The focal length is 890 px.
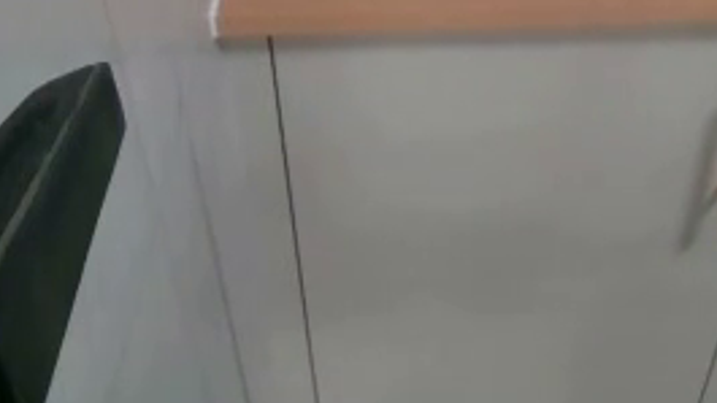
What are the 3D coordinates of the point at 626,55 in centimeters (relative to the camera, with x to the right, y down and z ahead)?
(19.1, -10.4, 60.7)

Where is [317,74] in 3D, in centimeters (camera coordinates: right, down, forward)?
(-2.7, -9.0, 60.8)

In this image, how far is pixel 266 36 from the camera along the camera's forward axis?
0.582 meters

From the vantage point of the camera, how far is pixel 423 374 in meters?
0.868

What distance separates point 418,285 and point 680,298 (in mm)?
245

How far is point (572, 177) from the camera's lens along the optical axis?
690 millimetres

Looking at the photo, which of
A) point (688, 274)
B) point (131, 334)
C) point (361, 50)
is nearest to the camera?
point (131, 334)

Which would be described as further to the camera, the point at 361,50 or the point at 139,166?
the point at 361,50

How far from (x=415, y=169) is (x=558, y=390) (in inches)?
13.63

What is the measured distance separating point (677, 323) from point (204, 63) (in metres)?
0.525

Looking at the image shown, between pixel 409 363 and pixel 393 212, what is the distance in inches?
8.24

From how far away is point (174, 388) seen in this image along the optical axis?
49.6 centimetres

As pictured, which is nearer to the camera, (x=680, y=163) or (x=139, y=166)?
(x=139, y=166)

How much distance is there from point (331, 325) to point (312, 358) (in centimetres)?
5.3

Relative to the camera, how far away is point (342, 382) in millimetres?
873

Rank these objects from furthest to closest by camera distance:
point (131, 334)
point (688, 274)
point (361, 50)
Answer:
1. point (688, 274)
2. point (361, 50)
3. point (131, 334)

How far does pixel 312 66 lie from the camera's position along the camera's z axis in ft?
1.975

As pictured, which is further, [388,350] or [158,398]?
[388,350]

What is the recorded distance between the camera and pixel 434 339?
32.72 inches

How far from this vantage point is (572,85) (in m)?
0.623

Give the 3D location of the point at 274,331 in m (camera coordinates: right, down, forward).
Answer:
(-0.074, 0.115, 0.809)

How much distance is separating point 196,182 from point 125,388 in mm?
158

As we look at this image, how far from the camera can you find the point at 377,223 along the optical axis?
0.718m
